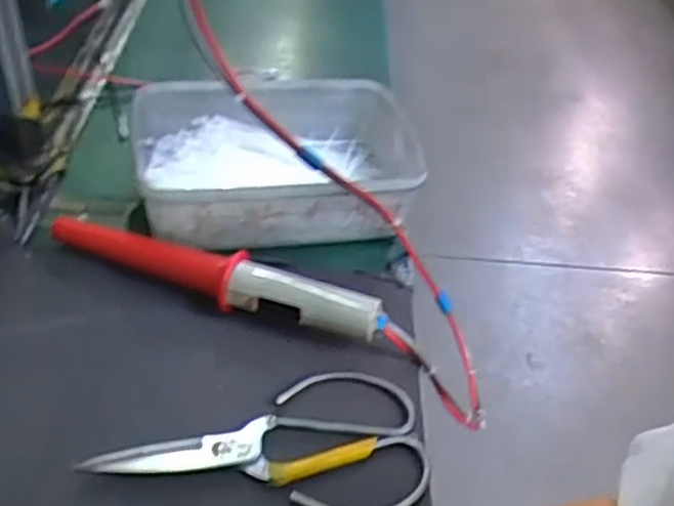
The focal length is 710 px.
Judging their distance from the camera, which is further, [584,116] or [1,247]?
[584,116]

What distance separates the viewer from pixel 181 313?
0.506 metres

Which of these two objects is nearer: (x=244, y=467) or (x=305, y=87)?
(x=244, y=467)

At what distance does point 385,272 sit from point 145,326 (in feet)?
0.622

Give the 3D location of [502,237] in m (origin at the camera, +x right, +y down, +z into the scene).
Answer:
(0.395, -0.038, 1.692)

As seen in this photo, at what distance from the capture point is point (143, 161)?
1.995ft

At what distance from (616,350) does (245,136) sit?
44.49 inches

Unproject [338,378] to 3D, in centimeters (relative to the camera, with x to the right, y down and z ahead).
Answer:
(0.1, 8.4, 47.1)

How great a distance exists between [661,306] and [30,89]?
1438 millimetres

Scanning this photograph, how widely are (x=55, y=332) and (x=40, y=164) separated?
0.146 m

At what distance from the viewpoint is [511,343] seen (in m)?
1.454

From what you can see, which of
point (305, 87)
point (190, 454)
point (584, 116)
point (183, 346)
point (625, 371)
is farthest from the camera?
point (584, 116)

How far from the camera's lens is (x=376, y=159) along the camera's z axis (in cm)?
66.4

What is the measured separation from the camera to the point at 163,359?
1.561 feet

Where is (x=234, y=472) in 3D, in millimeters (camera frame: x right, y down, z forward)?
(-60, 128, 414)

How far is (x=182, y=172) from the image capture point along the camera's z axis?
0.596 metres

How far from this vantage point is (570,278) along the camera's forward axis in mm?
1633

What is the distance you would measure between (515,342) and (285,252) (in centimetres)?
101.9

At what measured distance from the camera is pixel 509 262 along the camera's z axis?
168.0 centimetres

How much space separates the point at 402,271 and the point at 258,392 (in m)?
0.162

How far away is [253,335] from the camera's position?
1.633 ft

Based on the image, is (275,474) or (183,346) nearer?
(275,474)

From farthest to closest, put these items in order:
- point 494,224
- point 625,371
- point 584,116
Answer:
point 584,116, point 494,224, point 625,371
